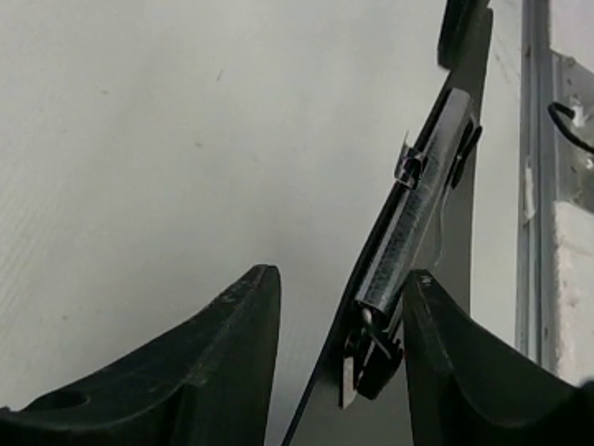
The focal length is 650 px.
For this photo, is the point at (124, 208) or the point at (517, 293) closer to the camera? The point at (124, 208) is nearer the lens.
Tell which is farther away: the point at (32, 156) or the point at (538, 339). The point at (538, 339) is deeper.
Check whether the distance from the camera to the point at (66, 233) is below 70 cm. Yes.
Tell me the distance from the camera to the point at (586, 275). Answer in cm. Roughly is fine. Looks like 53 cm.
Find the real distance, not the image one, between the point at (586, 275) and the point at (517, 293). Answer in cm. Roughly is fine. Roughly 8 cm in a straight line.
